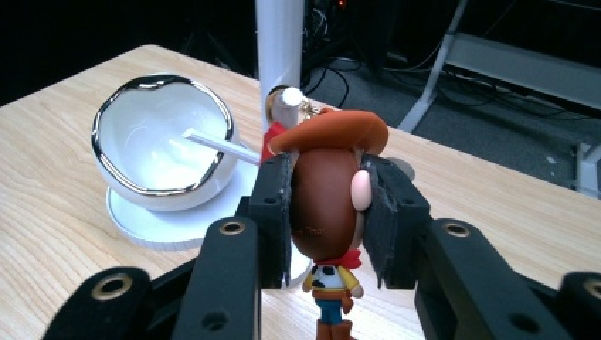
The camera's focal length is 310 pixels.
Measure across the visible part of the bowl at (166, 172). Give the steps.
Real size ≈ 12.5 cm
Edge pixels: (164, 74), (164, 210)
Size in pixels = 210 - 74 = 136 px
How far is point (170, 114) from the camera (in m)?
0.328
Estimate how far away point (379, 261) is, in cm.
8.4
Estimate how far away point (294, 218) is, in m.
0.095
